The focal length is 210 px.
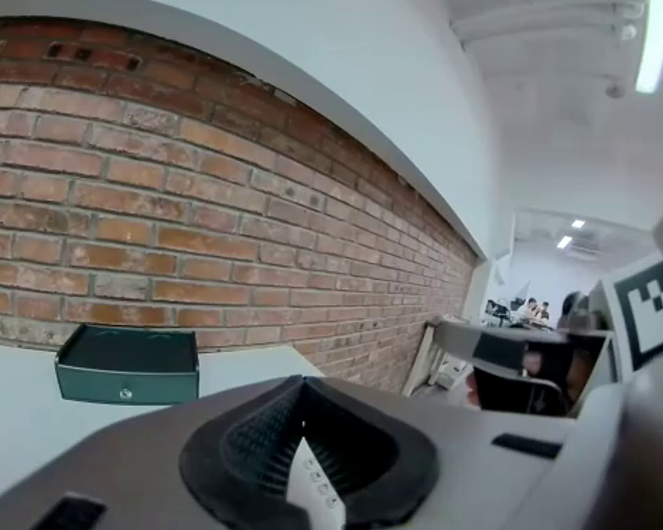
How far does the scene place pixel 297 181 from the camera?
22.12 inches

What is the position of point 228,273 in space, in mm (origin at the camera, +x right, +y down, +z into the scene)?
(-246, 20, 474)

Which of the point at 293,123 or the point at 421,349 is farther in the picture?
the point at 421,349

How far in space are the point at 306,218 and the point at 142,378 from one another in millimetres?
534

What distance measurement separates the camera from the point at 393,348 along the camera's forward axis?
1.202 meters

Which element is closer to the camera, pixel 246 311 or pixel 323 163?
pixel 246 311

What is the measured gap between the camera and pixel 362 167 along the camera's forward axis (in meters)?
0.728

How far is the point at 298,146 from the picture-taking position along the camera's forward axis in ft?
1.781

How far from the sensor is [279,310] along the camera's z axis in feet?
1.961

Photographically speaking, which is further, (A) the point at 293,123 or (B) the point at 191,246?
(A) the point at 293,123

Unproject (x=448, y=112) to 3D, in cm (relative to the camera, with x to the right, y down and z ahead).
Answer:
(60.4, -75.8, 89.7)

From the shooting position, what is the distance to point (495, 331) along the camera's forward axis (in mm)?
124

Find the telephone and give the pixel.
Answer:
(320, 503)

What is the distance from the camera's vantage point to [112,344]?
0.256 meters

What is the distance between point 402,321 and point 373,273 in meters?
0.474

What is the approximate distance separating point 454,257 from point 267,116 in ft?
5.680

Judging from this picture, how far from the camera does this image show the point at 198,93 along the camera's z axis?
0.342 meters

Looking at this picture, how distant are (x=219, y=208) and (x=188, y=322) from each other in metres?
0.279
